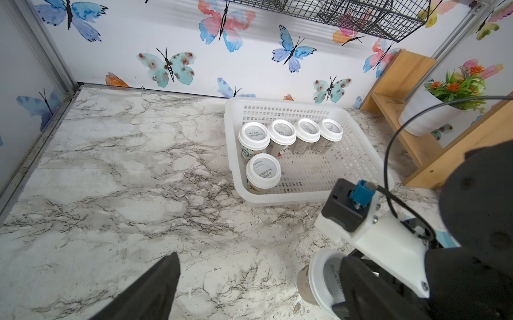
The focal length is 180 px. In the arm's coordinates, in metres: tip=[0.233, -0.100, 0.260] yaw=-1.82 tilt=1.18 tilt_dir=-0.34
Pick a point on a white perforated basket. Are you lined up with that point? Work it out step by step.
White perforated basket: at (318, 171)
Going straight down, the gripper lands at: (222, 305)
Gap right in the image ≈ 0.222 m
Gap up in the image ≈ 0.276 m
Image right, in the arm's axes = (cos(yaw), sin(yaw)) = (cos(-1.82), sin(-1.82)) = (-0.247, -0.969)
Image up, in the arm's axes = (-sin(yaw), cos(yaw)) = (0.969, -0.247)
Move = gap right * image right + gap up * image up = 0.222 * (-0.247, -0.969) + 0.276 * (0.969, -0.247) = (0.213, -0.283) m
Target = tip + move = (0.233, -0.100) + (0.213, -0.283) = (0.446, -0.383) m
Distance to move = sqrt(0.213^2 + (-0.283)^2) = 0.354 m
Lined up (within 0.02 m)? 0.354 >= 0.02, so no
